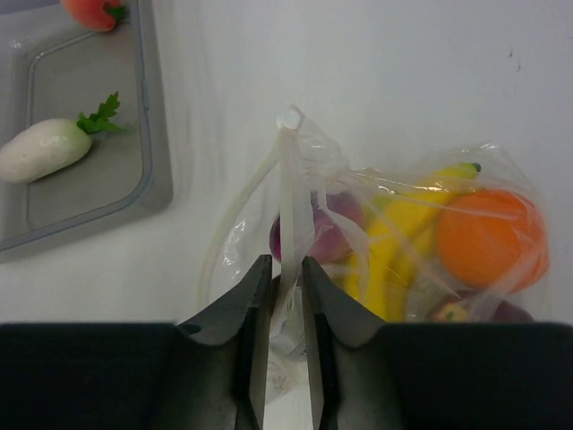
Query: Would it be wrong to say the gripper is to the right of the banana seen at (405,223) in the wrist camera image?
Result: Yes
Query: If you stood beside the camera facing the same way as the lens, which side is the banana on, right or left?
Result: Right
